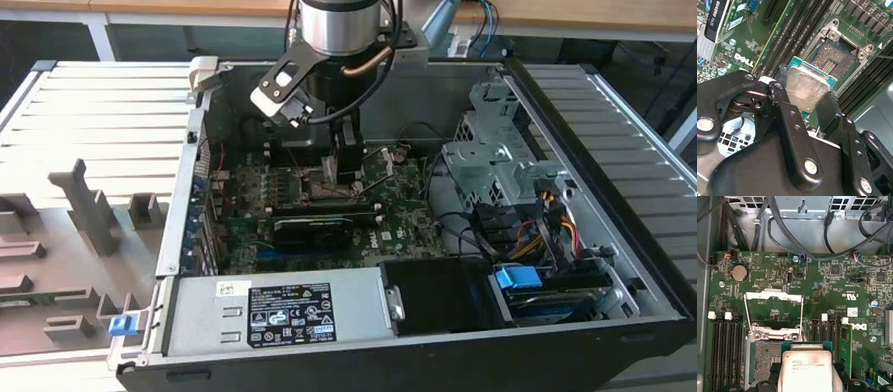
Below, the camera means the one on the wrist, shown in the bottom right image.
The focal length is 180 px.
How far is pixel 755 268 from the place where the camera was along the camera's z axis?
0.236 meters

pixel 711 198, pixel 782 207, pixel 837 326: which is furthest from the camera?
pixel 711 198

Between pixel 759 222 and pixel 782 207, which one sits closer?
pixel 782 207

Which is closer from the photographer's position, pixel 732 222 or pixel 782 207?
pixel 782 207

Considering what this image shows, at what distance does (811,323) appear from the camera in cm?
22.6

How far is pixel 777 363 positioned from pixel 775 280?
11.4cm

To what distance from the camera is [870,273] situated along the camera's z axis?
9.08 inches

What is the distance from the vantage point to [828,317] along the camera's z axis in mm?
217

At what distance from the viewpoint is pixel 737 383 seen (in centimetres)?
22.2

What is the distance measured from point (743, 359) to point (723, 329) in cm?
4.5

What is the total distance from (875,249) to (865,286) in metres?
0.056

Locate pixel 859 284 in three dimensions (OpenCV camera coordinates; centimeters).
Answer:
(8.3, -1.2, 23.0)

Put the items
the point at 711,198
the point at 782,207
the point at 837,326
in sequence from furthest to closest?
the point at 711,198, the point at 837,326, the point at 782,207

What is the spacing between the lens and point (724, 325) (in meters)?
0.226

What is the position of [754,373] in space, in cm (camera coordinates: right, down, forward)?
(-5.1, 9.9, 22.2)

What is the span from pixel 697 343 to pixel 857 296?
20.4 centimetres

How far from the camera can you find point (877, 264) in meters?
0.232

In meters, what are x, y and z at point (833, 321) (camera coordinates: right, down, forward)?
(0.046, 0.033, 0.216)

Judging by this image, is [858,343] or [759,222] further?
[759,222]

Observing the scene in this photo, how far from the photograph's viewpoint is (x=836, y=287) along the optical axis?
23.0 cm

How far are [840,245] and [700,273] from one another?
0.184m

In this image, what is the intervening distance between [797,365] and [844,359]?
0.252ft

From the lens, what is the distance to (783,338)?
0.221 metres
